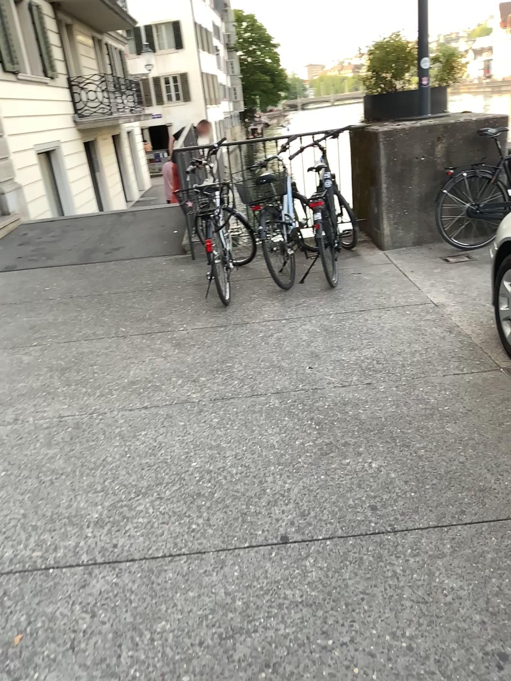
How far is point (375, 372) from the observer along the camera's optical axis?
10.3 feet

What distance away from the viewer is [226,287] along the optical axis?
4.53 meters

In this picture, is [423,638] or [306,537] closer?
[423,638]

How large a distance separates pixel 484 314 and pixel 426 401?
1246mm

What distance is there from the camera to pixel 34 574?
1.99 meters

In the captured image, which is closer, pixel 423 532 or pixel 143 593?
pixel 143 593

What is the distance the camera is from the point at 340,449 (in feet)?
8.23

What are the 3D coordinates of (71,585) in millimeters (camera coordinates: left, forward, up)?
(625, 1922, -836)

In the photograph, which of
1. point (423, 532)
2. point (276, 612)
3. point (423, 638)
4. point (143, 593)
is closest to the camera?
point (423, 638)

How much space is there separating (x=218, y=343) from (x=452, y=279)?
200 cm

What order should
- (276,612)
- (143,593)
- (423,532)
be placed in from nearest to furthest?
1. (276,612)
2. (143,593)
3. (423,532)

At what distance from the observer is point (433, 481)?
225cm

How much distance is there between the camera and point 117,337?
4074 mm

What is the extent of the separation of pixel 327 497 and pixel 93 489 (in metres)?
0.99

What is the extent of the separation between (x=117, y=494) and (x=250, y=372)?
1195 mm

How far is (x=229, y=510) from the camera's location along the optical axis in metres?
2.20

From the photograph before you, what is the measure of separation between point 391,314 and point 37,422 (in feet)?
7.83

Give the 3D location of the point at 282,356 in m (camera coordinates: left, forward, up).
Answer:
(-0.16, 3.48, -0.11)

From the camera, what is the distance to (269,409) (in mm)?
2893

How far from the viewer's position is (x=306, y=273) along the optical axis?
4.93 metres

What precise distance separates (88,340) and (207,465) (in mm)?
1947

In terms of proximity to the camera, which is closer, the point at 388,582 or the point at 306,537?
the point at 388,582

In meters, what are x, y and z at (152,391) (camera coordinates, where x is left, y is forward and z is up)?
(0.60, 3.23, -0.30)
